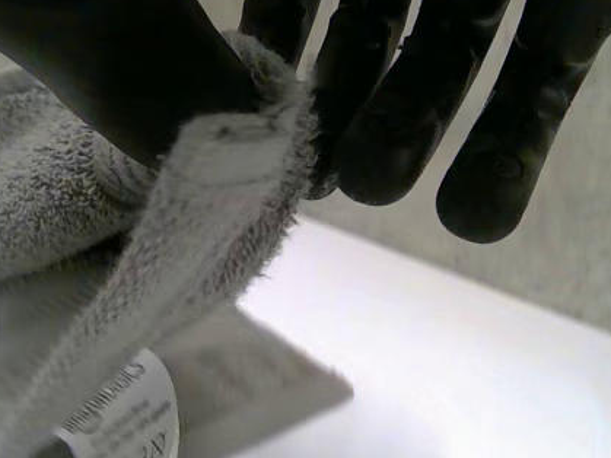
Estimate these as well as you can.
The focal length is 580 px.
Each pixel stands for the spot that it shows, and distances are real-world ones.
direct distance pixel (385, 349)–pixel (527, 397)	10.8 centimetres
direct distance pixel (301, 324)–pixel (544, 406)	18.5 centimetres
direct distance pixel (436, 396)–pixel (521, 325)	24.2 centimetres
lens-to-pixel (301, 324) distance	41.9 centimetres
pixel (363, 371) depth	37.2 centimetres
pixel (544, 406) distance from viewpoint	41.0 centimetres
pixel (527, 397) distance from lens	41.3 centimetres
